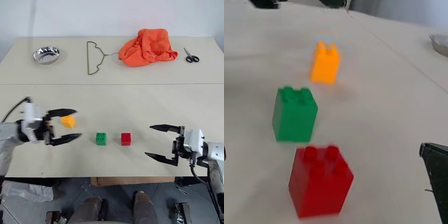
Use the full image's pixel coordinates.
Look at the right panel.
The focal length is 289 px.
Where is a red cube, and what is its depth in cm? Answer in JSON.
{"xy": [319, 180], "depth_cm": 17.8}
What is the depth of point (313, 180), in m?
0.18
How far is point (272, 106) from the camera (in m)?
0.30
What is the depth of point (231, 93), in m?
0.31
